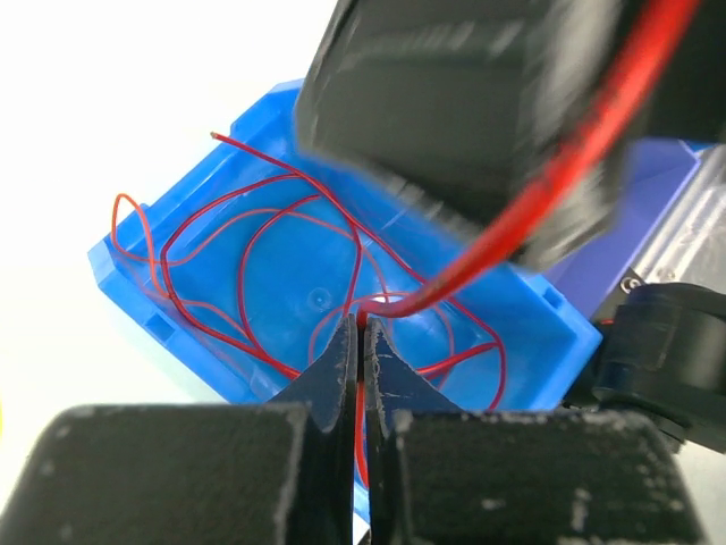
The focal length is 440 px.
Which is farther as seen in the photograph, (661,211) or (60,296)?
(661,211)

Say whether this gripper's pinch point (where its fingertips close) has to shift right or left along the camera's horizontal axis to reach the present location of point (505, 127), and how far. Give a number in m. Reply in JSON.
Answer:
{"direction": "right", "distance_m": 0.021}

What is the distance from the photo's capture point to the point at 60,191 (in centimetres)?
29.2

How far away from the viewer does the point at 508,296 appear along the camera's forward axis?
0.858 feet

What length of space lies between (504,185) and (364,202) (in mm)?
243

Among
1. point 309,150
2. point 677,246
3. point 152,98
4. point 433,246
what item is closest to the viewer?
point 309,150

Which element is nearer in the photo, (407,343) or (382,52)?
(382,52)

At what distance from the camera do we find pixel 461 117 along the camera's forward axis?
0.07m

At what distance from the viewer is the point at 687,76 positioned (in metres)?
0.12

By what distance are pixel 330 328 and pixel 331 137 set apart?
0.23 m

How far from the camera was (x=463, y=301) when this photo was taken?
0.32 metres

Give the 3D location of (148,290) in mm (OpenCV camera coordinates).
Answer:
(-106, 7, 214)

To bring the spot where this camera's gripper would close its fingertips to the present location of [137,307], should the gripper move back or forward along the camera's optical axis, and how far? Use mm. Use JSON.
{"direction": "forward", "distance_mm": 43}

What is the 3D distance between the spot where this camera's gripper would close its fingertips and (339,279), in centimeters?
17.6

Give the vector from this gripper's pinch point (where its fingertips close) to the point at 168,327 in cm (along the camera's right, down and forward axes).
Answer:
(-8.6, 0.5, 4.5)

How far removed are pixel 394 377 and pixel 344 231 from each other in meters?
0.24

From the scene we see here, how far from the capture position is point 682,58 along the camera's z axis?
119mm

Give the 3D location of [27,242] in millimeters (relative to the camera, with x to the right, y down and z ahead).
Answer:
(-219, -22, 284)

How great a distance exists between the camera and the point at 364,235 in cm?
33.1

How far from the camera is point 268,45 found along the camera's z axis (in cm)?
33.7

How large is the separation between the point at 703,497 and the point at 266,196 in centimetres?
43.4

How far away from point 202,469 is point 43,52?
379 millimetres

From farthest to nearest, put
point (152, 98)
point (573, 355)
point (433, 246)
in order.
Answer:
point (152, 98) → point (433, 246) → point (573, 355)

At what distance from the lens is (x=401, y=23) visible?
0.240 ft

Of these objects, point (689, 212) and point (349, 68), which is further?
point (689, 212)

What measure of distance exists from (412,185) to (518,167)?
2.0 cm

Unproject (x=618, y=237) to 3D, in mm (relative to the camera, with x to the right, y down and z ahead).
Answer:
(193, -29, 337)
